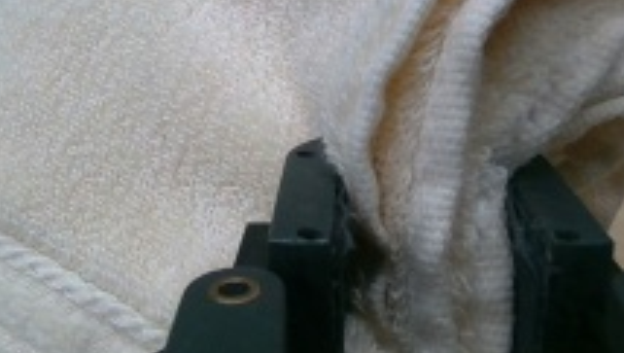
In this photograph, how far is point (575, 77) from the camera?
79 mm

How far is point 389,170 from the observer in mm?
78

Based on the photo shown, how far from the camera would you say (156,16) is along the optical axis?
103 millimetres

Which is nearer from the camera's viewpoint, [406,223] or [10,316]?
[406,223]

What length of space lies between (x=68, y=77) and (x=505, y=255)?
0.243 ft

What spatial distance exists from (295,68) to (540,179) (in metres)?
0.037

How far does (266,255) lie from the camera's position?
0.261 feet

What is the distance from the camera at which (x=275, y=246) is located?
72 mm

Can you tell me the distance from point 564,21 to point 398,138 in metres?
0.027

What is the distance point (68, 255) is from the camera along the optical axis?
0.096 meters

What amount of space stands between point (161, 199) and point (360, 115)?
33 mm

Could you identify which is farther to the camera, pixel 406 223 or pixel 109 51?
pixel 109 51

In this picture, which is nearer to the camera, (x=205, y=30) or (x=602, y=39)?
(x=602, y=39)

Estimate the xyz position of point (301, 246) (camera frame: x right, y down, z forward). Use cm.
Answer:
(-0.1, 0.8, 7.2)

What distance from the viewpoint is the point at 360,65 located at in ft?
0.265

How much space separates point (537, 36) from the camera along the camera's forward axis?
7.9 centimetres

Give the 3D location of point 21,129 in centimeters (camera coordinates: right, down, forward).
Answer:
(-4.7, -0.8, 10.5)

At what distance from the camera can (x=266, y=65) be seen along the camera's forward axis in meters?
0.093

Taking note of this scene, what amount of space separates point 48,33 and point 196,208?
4.6cm

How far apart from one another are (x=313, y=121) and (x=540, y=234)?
3.4 cm

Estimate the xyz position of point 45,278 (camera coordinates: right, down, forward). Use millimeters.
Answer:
(-38, 15, 95)
